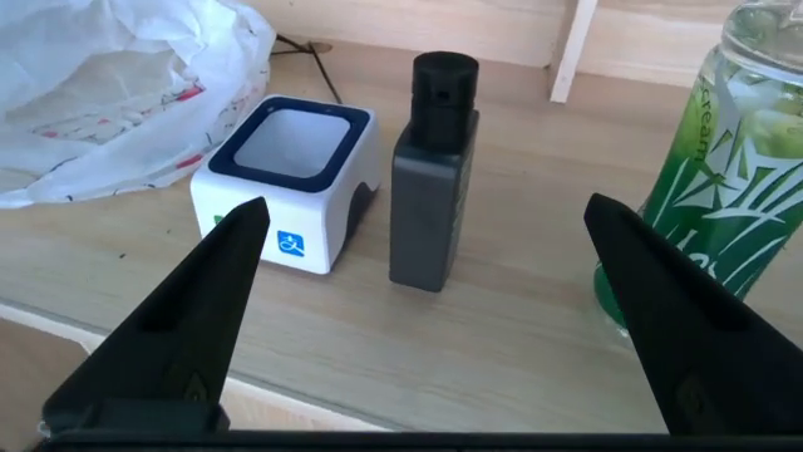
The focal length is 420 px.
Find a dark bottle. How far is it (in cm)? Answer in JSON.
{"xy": [433, 187], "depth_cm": 21.3}
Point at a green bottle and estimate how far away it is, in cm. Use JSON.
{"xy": [715, 176], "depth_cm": 17.0}
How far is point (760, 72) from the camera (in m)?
0.15
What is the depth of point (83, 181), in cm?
31.4
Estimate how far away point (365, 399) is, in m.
0.22
